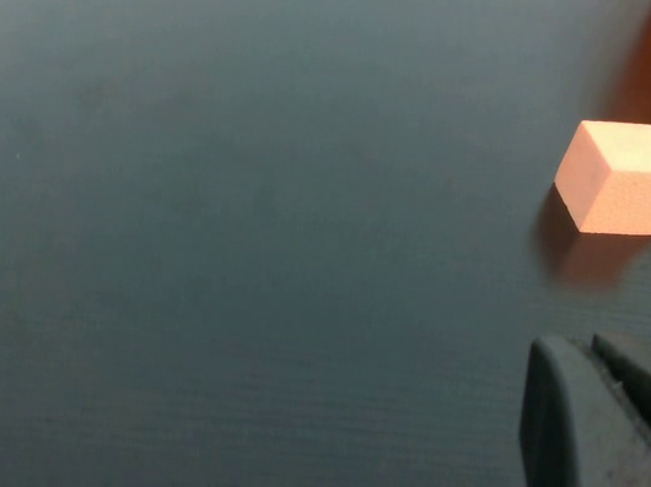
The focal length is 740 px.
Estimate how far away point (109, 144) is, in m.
0.34
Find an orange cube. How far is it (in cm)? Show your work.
Position in the image: (617, 173)
Endpoints: (618, 234), (624, 123)
Span in the image = sqrt((624 - 618)^2 + (234 - 123)^2) = 111 px
True span: about 5.0 cm
Depth = focal length * true span / span in the image = 740 * 5.0 / 111 = 33.3 cm
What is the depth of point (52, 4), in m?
0.43
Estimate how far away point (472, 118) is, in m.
0.40
